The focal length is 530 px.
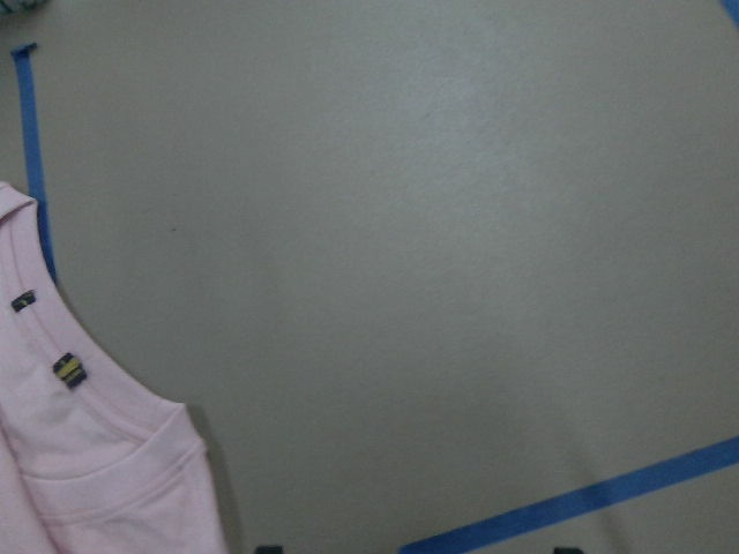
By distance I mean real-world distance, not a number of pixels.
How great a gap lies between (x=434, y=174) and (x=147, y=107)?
0.577 feet

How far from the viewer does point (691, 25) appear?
28.5 cm

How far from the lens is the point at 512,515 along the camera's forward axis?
226 mm

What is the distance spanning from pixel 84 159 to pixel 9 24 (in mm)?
128

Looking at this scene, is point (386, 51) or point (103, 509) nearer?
point (103, 509)

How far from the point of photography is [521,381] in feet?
0.79

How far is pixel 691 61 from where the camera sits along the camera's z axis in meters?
0.28

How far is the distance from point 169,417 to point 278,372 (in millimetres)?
56

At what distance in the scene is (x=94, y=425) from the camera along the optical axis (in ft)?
0.85

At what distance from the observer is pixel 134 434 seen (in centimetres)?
25.6

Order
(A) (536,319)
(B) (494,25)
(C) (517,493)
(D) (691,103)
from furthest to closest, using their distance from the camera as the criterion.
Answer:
(B) (494,25), (D) (691,103), (A) (536,319), (C) (517,493)

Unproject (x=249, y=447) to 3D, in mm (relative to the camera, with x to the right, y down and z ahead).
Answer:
(-56, 80, 249)

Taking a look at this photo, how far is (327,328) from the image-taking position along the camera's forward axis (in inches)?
10.27

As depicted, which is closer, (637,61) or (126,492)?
(126,492)

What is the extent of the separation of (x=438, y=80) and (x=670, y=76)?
4.74 inches

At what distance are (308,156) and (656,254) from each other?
18.2cm

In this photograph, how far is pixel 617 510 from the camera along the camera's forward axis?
0.22 meters

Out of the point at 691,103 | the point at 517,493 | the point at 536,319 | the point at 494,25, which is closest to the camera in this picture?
the point at 517,493

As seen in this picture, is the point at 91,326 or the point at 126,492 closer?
the point at 126,492

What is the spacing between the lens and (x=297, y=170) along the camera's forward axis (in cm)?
29.0

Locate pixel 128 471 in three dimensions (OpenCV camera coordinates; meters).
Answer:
(-0.113, 0.092, 0.249)

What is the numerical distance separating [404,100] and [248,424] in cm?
18.8

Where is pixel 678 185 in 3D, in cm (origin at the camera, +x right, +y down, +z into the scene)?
(15.0, -4.4, 26.0)
